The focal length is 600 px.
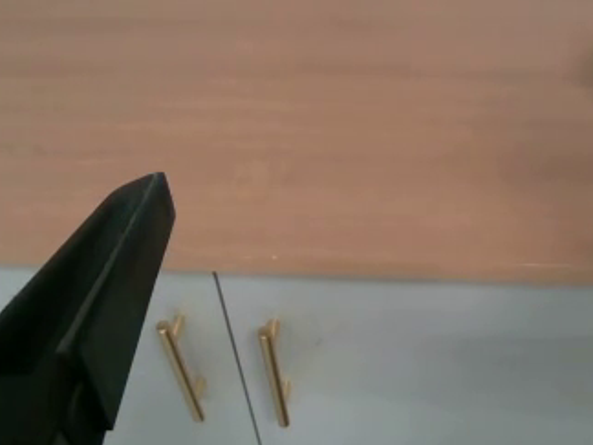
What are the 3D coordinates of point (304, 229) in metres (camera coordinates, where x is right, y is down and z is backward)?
(0.007, 0.005, -0.452)

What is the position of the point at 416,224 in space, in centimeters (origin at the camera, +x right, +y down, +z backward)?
(9.1, 0.1, -44.7)

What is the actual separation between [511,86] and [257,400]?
1.346ft

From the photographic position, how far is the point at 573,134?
1.699 ft

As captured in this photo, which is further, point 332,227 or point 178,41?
point 178,41

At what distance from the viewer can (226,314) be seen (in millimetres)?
510

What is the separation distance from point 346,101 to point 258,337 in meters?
0.237

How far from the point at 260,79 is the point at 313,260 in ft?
0.857

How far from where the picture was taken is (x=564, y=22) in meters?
0.688

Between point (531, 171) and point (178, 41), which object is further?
point (178, 41)

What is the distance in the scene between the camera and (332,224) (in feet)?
1.488

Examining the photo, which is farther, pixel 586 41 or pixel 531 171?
pixel 586 41

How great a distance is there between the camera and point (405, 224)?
0.448 meters

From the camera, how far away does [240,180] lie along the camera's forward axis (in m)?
0.500

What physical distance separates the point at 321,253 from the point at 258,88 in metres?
0.242

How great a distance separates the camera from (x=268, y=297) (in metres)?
0.483

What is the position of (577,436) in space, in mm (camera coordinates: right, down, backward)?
(300, 229, -617)

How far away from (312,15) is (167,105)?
241mm

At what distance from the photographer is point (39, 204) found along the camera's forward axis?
500 mm

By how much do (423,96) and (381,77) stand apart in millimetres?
55

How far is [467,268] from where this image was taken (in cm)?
41.7
